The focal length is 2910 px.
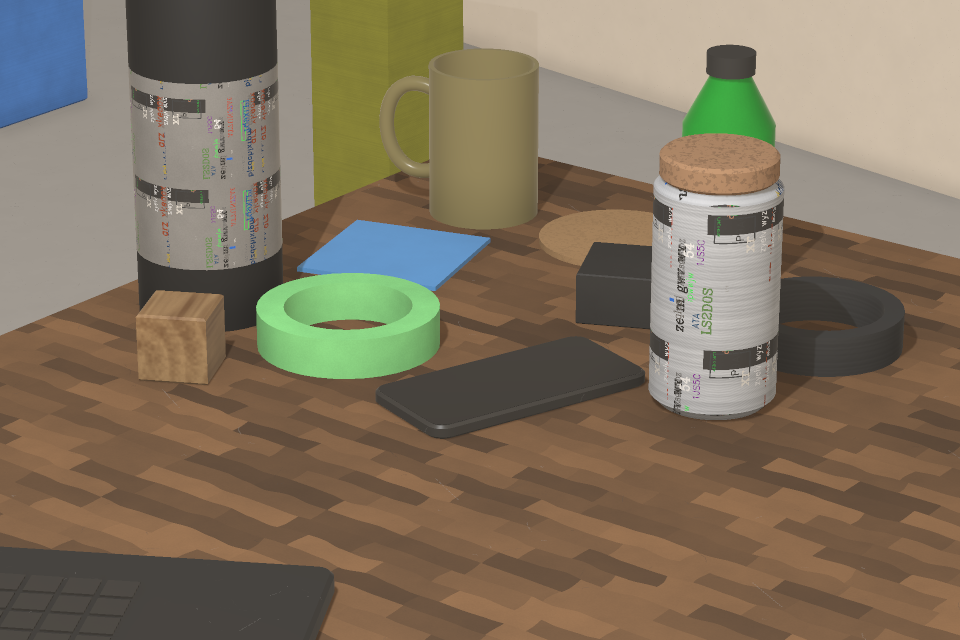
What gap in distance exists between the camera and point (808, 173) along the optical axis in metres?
4.72

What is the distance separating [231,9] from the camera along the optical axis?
65.70 inches

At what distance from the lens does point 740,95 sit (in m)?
1.76

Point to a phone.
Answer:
[509,386]

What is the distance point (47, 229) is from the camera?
4.47m

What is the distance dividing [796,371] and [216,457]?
0.34m

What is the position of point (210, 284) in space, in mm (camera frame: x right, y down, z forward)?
(-160, -21, 1726)

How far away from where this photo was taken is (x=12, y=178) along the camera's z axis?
4.69 meters

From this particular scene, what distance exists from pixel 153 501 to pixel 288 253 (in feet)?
1.22

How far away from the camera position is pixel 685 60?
16.353 ft

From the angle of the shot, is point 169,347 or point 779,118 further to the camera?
point 779,118

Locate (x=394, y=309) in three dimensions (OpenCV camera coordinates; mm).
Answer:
(-51, -6, 1743)

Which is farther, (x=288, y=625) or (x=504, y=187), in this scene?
(x=504, y=187)

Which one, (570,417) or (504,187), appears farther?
(504,187)

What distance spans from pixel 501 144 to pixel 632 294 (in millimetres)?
194

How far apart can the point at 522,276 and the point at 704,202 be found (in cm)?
27.7

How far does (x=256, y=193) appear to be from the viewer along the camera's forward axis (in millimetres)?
1719

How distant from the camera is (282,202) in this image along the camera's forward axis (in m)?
4.58
